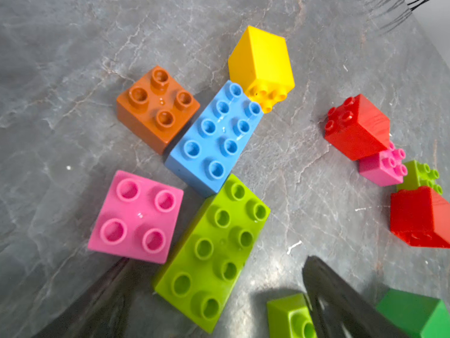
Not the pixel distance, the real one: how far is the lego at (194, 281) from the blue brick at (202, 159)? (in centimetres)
About 5.4 cm.

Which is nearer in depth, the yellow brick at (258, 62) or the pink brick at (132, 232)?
The pink brick is in front.

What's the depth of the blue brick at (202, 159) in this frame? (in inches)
Roughly 4.2 in from the viewpoint.

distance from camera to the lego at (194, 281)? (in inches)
About 3.5 in.

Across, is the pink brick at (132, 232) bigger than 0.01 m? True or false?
true

